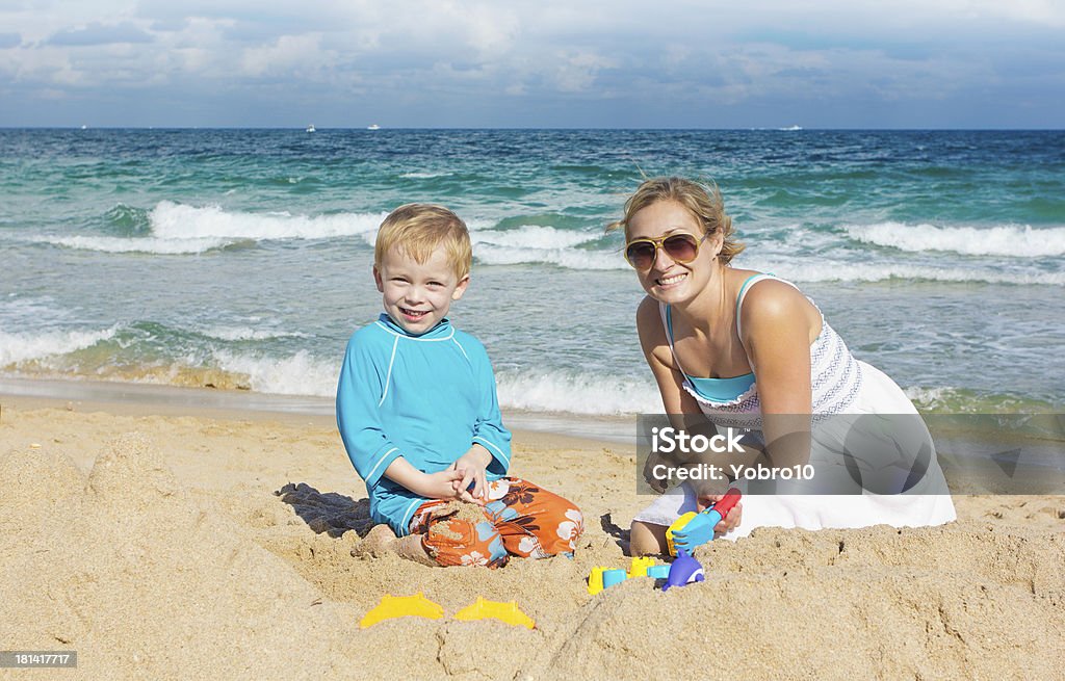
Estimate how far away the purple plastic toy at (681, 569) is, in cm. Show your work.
Endpoints: (662, 586), (704, 575)
Real size ≈ 12.4 cm
Size in pixels = √((704 - 662)² + (586 - 575)²) = 43 px
Focal length ≈ 930 px
Distance = focal length · real size / size in pixels = 930 · 12.4 / 43 = 268.2 cm
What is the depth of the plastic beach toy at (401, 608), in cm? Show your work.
Endpoints: (360, 621), (443, 610)
Real size ≈ 22.8 cm
Size in pixels = √((443 - 360)² + (621 - 610)²) = 84 px
Distance = focal length · real size / size in pixels = 930 · 22.8 / 84 = 252.4 cm
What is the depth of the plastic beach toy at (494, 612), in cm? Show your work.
Endpoints: (453, 615), (535, 624)
Real size ≈ 21.9 cm
Size in pixels = √((535 - 453)² + (624 - 615)²) = 82 px
Distance = focal length · real size / size in pixels = 930 · 21.9 / 82 = 248.4 cm
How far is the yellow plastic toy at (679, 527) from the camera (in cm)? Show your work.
Endpoints: (693, 511), (669, 554)
Real size ≈ 16.6 cm
Size in pixels = √((693 - 669)² + (554 - 511)²) = 49 px
Distance = focal length · real size / size in pixels = 930 · 16.6 / 49 = 315.1 cm
